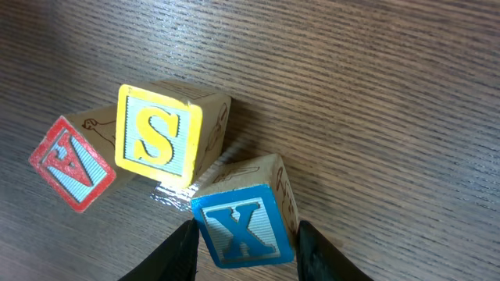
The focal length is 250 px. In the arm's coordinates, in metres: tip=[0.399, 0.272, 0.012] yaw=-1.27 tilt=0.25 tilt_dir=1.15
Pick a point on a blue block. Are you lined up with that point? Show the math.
Blue block: pixel (237, 214)
Going straight down, the gripper lands at: (247, 232)
Offset right in the picture ≈ -0.001 m
Offset up in the picture ≈ 0.013 m
Picture right, in the arm's axes = (cos(yaw), sin(yaw)) = (cos(-1.27), sin(-1.27)) = (0.296, -0.955)
Picture up, in the arm's axes = (-sin(yaw), cos(yaw)) = (0.955, 0.296)
Move = offset right × picture right + offset up × picture up = -0.001 × (0.296, -0.955) + 0.013 × (0.955, 0.296) = (0.012, 0.005) m
Target = tip + move = (0.399, 0.272) + (0.012, 0.005) = (0.411, 0.277) m
Length of the move = √(0.012² + 0.005²) = 0.013 m
Lined up (within 0.02 m)? 0.013 < 0.02, so yes
